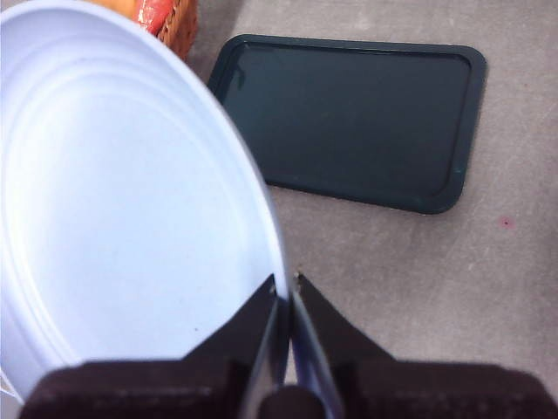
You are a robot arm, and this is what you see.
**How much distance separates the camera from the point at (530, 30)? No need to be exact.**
About 36 centimetres from the camera.

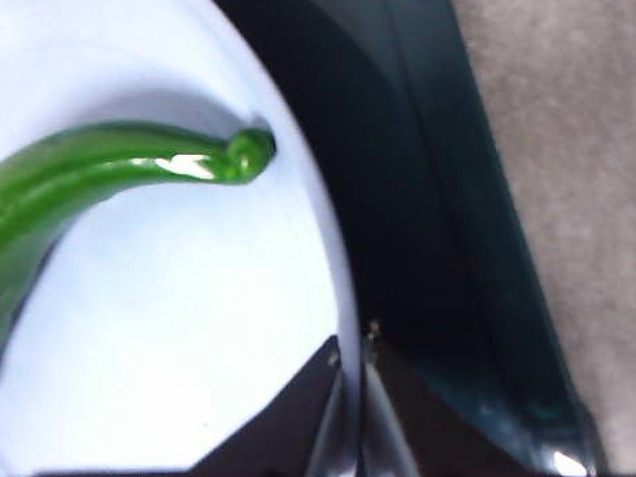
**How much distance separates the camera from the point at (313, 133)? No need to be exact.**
About 14 centimetres from the camera.

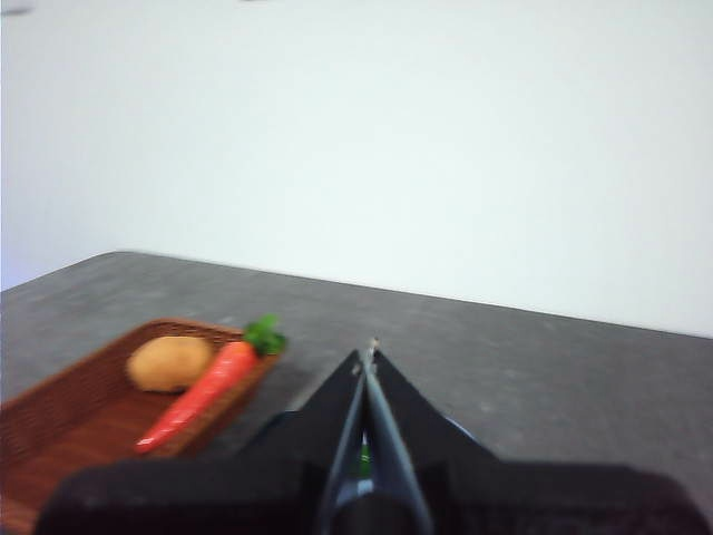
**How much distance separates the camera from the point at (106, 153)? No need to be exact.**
About 99 centimetres from the camera.

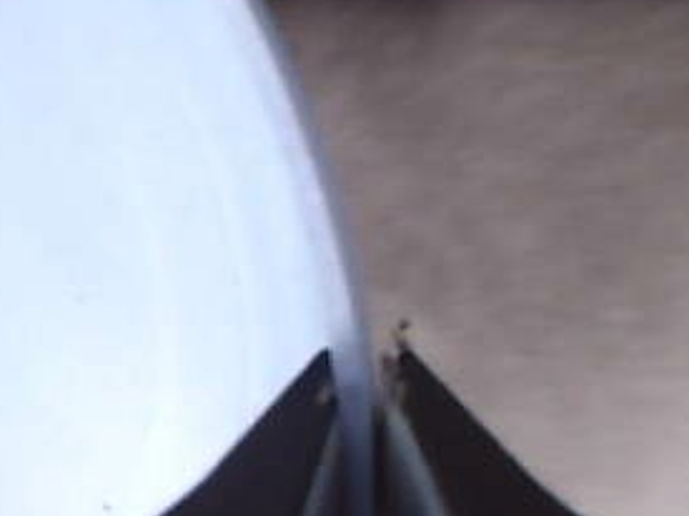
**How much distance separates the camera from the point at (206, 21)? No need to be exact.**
About 14 centimetres from the camera.

